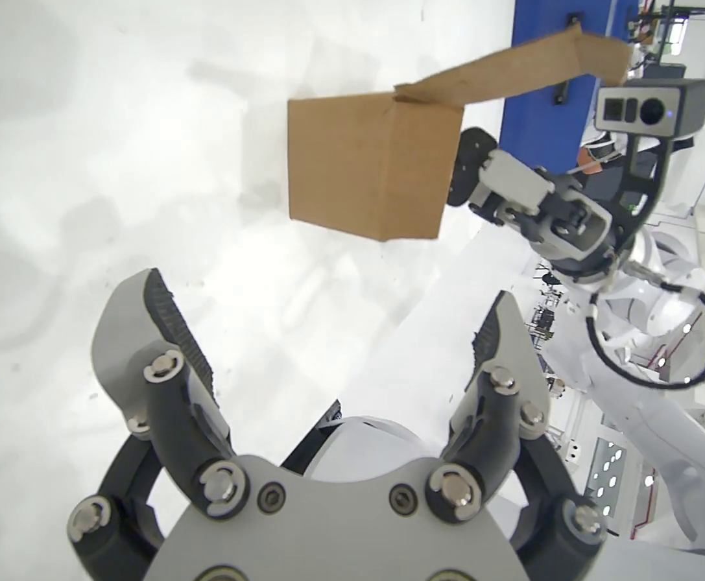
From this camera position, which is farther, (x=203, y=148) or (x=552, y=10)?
(x=552, y=10)

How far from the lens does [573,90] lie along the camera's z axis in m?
0.516

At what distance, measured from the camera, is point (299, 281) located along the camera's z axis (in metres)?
0.262

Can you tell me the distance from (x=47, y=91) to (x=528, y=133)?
0.684m

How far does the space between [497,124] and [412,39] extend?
331mm

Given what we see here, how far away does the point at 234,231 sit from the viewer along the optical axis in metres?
0.196

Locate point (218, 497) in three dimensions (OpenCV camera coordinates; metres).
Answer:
(-0.024, 0.038, 0.055)

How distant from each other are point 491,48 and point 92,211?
534 mm

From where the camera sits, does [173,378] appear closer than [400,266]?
Yes

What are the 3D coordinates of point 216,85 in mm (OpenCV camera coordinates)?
(-73, -110, 157)

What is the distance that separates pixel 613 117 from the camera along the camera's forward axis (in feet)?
0.736

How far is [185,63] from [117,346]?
0.145m

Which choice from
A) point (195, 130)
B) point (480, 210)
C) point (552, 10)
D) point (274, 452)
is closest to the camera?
point (195, 130)

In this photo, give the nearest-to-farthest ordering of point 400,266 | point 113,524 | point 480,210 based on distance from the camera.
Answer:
point 113,524
point 480,210
point 400,266

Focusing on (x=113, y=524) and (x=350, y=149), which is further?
(x=350, y=149)

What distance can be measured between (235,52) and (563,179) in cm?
22.0

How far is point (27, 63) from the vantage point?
0.317ft

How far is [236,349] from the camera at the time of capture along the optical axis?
0.751 ft

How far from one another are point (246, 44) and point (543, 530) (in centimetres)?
23.4

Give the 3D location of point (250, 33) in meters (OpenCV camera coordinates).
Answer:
(-0.056, -0.144, 0.161)

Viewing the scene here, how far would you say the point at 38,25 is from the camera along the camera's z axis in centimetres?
9.5

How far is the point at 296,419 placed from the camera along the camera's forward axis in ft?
1.073

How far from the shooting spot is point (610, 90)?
0.718 feet
